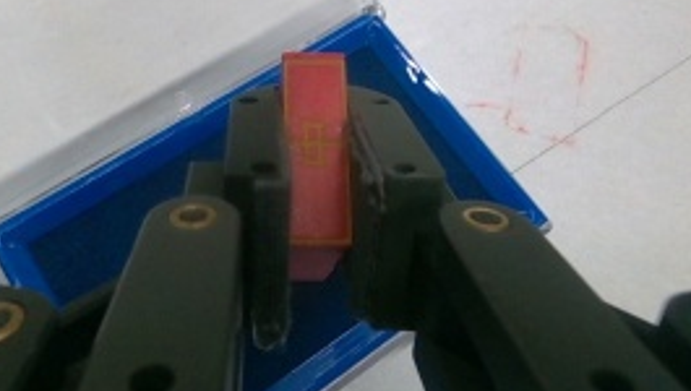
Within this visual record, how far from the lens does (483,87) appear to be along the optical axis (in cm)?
19.7

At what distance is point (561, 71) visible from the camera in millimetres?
205

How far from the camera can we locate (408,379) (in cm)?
16.3

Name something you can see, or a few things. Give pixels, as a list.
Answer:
- clear lid [40,19]

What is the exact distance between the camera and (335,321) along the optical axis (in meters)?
0.15

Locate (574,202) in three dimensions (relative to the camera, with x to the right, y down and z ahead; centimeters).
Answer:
(7.1, 0.2, 19.0)

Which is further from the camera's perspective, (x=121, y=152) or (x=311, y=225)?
(x=121, y=152)

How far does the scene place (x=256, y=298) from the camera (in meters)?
0.09

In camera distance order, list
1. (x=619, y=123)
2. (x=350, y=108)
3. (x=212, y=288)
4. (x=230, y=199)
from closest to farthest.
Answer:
(x=212, y=288), (x=230, y=199), (x=350, y=108), (x=619, y=123)

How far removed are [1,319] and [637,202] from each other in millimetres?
187

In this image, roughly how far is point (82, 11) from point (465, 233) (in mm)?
160

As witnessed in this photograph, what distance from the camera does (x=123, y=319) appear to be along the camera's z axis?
5.8cm

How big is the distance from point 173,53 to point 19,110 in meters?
0.05

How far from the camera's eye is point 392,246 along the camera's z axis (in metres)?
0.09

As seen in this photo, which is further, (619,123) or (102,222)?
(619,123)

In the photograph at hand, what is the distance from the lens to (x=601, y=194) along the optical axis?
0.19 meters

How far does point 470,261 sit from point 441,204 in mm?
15

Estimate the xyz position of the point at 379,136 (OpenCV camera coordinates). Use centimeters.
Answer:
(0.5, -1.0, 9.7)
